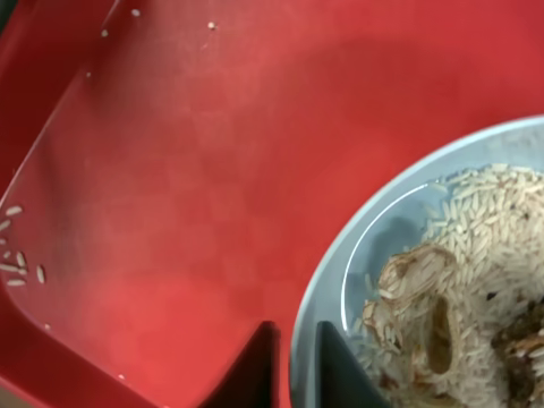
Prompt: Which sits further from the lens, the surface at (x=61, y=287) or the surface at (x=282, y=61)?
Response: The surface at (x=61, y=287)

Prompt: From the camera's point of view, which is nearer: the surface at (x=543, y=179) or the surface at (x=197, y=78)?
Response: The surface at (x=543, y=179)

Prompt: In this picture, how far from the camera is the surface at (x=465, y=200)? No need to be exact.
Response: 102mm

